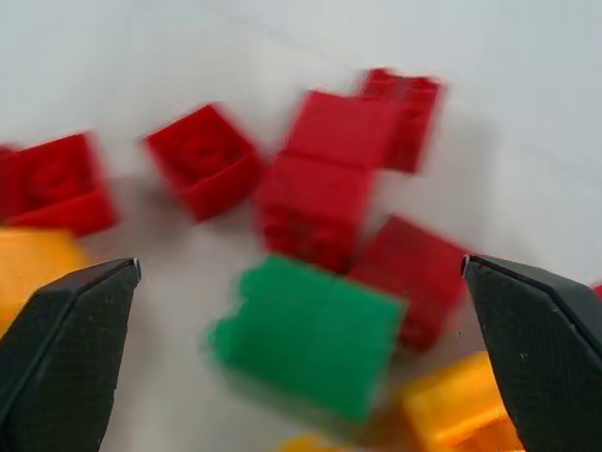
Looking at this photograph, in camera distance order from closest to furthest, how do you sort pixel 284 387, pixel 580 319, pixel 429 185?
pixel 580 319, pixel 284 387, pixel 429 185

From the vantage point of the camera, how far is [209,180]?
0.149 m

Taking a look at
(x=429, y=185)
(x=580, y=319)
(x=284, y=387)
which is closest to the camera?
(x=580, y=319)

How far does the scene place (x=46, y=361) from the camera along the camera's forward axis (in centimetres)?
6.1

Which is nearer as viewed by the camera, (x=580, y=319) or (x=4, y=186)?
(x=580, y=319)

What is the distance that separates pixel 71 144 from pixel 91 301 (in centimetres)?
9.6

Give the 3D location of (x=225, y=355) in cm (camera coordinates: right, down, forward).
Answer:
(-1.8, 3.1, 11.4)

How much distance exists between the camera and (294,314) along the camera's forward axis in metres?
0.118

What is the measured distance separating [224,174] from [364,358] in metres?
0.074

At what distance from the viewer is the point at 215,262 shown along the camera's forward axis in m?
0.157

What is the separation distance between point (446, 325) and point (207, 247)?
0.080 meters

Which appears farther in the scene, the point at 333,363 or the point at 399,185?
the point at 399,185

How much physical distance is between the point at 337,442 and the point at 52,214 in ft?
0.344

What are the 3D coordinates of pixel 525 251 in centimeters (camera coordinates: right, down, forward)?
(7.4, 0.9, 15.8)

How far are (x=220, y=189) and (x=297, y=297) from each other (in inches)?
2.08

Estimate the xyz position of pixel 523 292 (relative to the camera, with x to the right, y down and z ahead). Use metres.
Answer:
(0.038, 0.011, 0.082)

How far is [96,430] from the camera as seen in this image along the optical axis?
0.247 ft

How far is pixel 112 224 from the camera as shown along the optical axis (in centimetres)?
15.9

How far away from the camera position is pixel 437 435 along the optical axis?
11.0cm

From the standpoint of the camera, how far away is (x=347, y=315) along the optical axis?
117mm

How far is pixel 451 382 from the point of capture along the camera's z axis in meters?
0.117

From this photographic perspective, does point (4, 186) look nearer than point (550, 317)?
No
